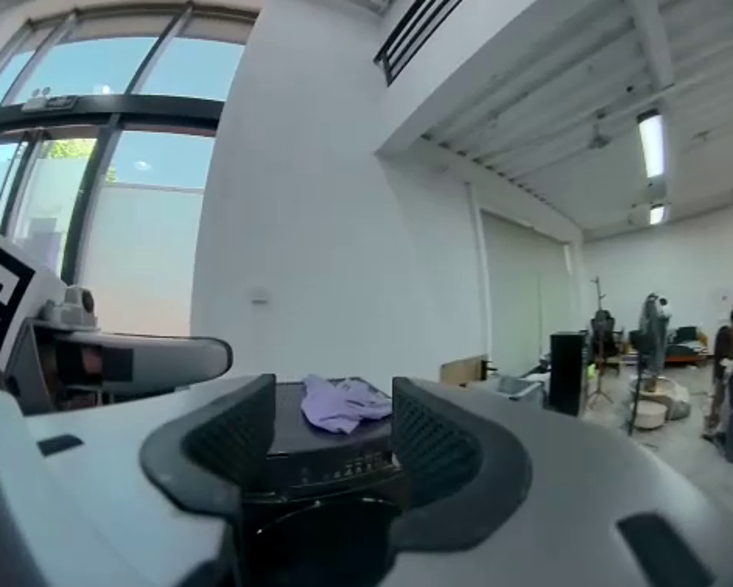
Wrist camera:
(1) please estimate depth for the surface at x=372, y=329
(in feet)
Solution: 5.1 feet
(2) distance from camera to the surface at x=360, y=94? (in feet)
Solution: 5.4 feet
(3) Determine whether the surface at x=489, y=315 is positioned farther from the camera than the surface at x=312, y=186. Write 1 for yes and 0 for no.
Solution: 1
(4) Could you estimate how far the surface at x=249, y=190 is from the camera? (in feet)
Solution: 3.9 feet
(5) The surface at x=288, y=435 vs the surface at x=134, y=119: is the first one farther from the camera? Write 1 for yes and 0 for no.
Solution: 0
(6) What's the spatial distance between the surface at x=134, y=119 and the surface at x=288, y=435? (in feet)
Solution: 7.5 feet
